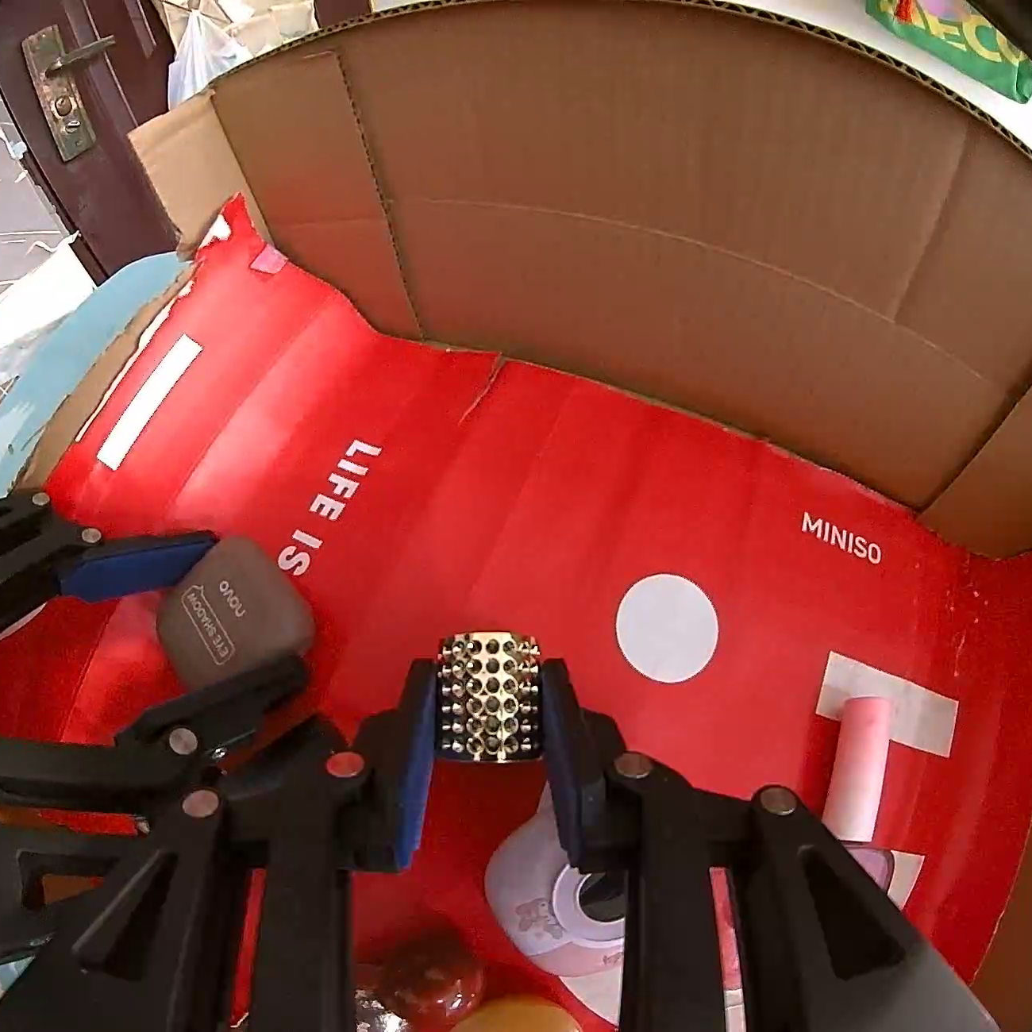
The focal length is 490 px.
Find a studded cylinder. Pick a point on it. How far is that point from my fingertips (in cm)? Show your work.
Where the fingertips would meet: pixel (489, 685), depth ~ 12.9 cm
Studded cylinder: pixel (490, 689), depth ~ 10.6 cm
Ahead = object depth - fingertip depth = 10.6 - 12.9 = -2.3 cm
Right of the fingertips ~ 0.0 cm
Down from the fingertips ~ -0.6 cm
Distance = sqrt(ahead**2 + right**2 + down**2) = sqrt((-2.3)**2 + 0.0**2 + (-0.6)**2) = 2.4 cm
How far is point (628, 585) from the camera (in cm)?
13.7
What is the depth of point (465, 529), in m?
0.151
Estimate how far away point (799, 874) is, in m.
0.047
